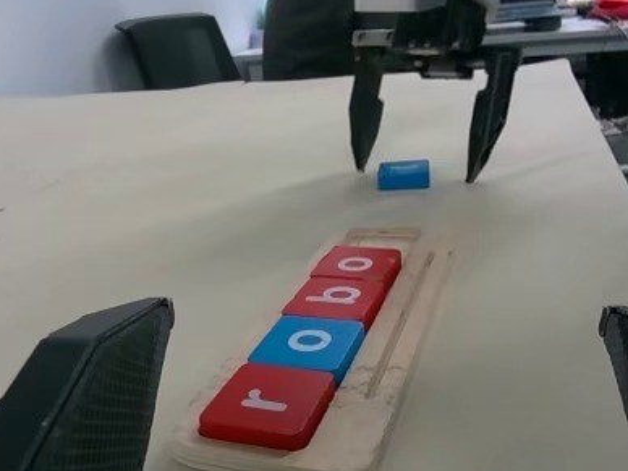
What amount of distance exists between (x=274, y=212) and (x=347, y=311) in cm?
15.5

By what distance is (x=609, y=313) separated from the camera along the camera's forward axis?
0.329ft

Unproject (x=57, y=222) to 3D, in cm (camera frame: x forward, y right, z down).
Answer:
(41.4, -16.4, -0.8)

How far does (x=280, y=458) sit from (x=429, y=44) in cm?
26.9

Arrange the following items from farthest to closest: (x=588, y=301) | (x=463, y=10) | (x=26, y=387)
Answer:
(x=463, y=10) → (x=588, y=301) → (x=26, y=387)

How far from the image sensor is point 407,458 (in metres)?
0.177

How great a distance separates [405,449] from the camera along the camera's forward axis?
18.1cm

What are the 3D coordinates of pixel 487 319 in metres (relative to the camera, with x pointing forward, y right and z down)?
(0.246, 0.069, 0.033)

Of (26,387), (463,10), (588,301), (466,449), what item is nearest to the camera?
(26,387)

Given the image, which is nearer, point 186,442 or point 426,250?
point 186,442

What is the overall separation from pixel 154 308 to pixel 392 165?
325 mm

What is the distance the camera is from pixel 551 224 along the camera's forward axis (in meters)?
0.330

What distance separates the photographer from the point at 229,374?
0.712ft

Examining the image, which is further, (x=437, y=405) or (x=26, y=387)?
(x=437, y=405)

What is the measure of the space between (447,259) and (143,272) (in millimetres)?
151

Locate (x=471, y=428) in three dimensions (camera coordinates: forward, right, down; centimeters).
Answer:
(18.6, 4.8, 5.9)

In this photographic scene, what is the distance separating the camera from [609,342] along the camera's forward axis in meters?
0.100

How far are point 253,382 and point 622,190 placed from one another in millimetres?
272

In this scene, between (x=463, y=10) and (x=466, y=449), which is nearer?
(x=466, y=449)

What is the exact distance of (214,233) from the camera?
364 mm

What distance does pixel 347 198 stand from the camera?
399 mm

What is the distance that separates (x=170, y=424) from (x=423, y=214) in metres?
0.202

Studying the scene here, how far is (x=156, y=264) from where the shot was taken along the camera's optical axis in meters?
0.330
